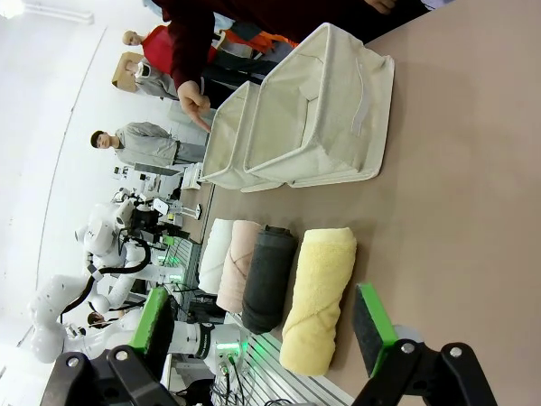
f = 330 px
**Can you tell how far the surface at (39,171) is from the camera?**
3560 mm

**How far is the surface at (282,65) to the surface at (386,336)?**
602 mm

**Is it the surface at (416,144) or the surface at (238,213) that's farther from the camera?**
The surface at (238,213)

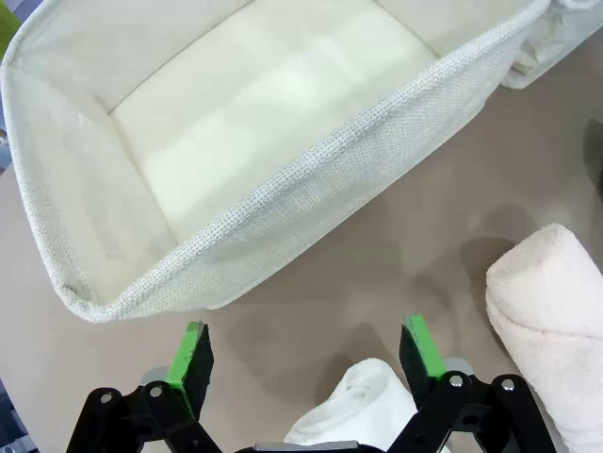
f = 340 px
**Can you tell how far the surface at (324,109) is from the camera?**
247 mm

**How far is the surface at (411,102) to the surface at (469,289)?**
162 mm

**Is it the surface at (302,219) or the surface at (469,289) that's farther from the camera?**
The surface at (469,289)

